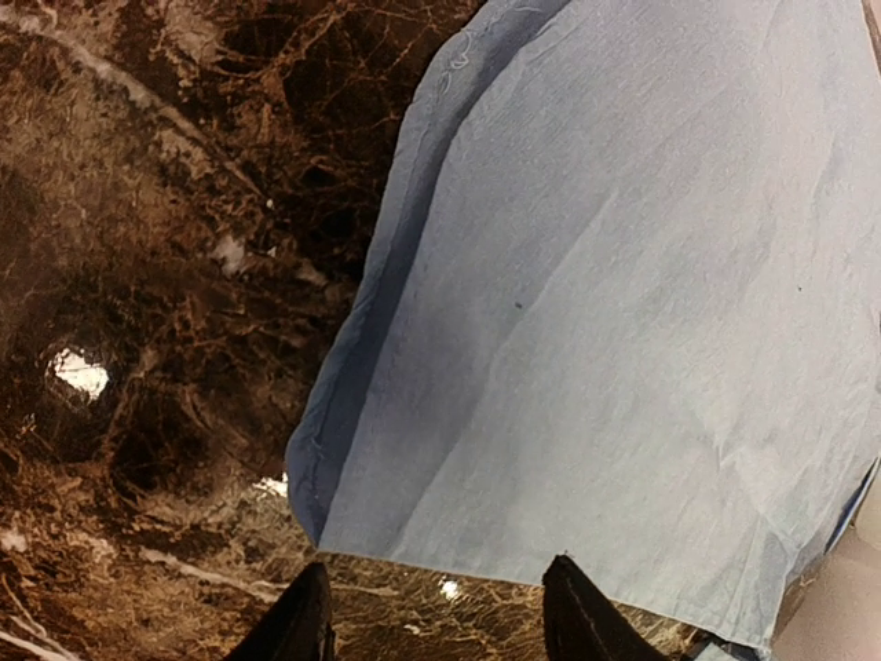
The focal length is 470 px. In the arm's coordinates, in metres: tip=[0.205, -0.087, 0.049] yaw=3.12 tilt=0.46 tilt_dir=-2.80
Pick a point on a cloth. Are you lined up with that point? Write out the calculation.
Cloth: pixel (603, 357)
Spot straight below the gripper: (380, 494)
Error right in the image ≈ 0.075 m
Error up in the image ≈ 0.031 m
Image right, in the arm's axes = (cos(yaw), sin(yaw)) = (cos(3.12), sin(3.12)) = (-1.000, 0.022)
Image up, in the arm's axes = (-sin(yaw), cos(yaw)) = (-0.022, -1.000)
Move = error right × image right + error up × image up = 0.075 × (-1.000, 0.022) + 0.031 × (-0.022, -1.000) = (-0.076, -0.029) m
Target = tip + move = (0.205, -0.087) + (-0.076, -0.029) = (0.129, -0.116) m
Distance to move = √((-0.076)² + (-0.029)²) = 0.081 m
Lined up (within 0.02 m)? 0.081 ≥ 0.02, so no
